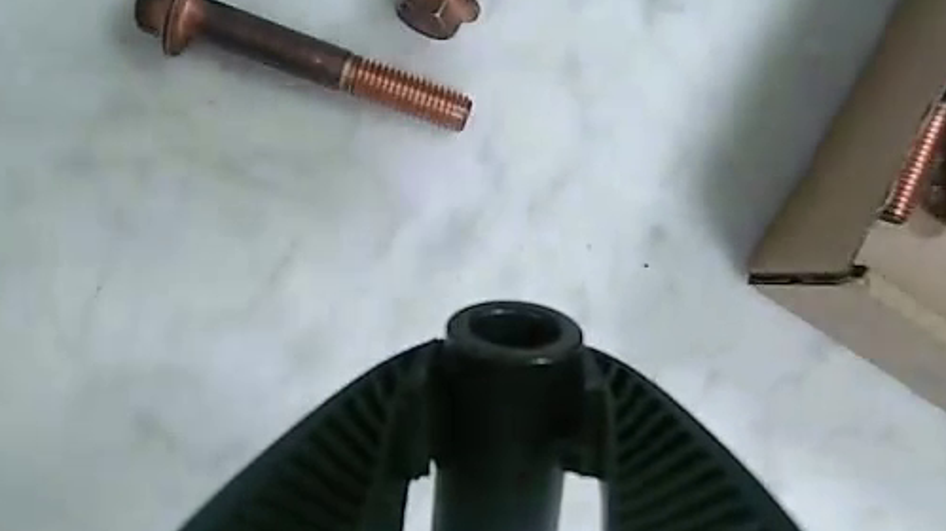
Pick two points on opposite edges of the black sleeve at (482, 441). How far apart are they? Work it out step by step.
True span ≈ 2.0 cm
Edges: (433, 441), (571, 441)
Apparent span = 571 − 433 = 138 px
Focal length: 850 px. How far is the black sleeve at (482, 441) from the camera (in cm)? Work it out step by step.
Depth = focal length × true span ÷ apparent span = 850 × 2.0 ÷ 138 = 12.3 cm
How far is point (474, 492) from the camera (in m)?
0.123
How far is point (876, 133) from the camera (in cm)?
18.5
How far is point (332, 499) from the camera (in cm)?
9.5
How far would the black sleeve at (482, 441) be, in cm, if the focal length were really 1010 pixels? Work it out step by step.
Depth = focal length × true span ÷ apparent span = 1010 × 2.0 ÷ 138 = 14.6 cm
